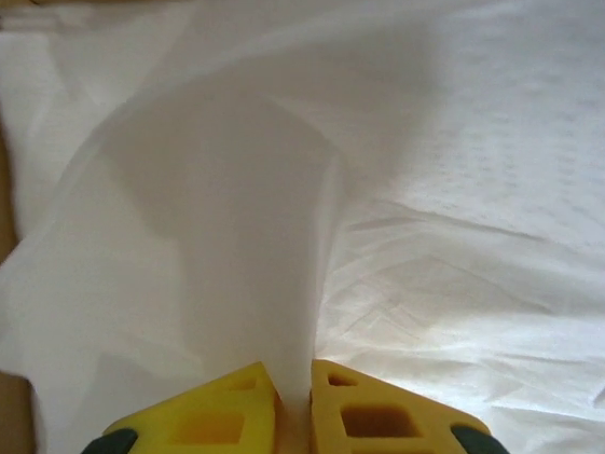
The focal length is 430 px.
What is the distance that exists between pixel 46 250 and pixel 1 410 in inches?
2.60

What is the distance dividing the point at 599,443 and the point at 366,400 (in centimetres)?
13.0

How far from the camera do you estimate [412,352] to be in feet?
0.486

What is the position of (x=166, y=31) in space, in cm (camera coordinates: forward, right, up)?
(13.9, -4.5, 6.5)

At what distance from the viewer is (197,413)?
70 mm

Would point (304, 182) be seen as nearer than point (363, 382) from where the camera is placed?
No

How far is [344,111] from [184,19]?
0.062m

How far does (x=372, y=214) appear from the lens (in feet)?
0.464

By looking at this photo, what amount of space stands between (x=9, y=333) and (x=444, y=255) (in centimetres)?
16.0

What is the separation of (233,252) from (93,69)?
7.9 centimetres

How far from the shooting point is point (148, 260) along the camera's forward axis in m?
0.153

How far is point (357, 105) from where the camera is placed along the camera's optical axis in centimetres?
13.2

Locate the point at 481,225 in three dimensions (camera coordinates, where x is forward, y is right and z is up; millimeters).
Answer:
(139, 58, 0)

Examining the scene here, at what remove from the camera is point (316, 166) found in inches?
5.39

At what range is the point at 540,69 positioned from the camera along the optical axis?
114mm

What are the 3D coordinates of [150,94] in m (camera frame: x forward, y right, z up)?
(0.140, -0.051, 0.045)

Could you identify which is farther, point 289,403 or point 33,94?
point 33,94

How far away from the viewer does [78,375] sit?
0.162 metres

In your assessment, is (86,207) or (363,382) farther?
(86,207)

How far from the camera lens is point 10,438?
0.534 feet

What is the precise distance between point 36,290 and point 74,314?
0.054 feet
